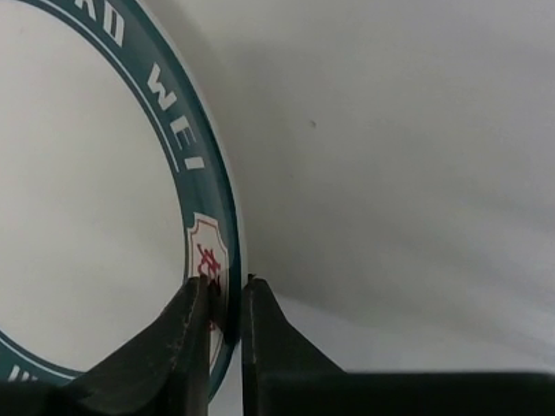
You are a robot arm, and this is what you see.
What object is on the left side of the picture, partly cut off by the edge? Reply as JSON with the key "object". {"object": "plate"}
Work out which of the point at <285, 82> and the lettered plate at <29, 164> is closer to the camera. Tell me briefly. the point at <285, 82>
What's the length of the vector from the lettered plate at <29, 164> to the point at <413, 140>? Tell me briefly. About 11.8 cm.
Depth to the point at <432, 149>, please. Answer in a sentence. I'd say 11.7 cm.
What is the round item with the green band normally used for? Serving food
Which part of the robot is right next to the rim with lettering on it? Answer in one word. Gripper
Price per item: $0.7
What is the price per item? $0.7
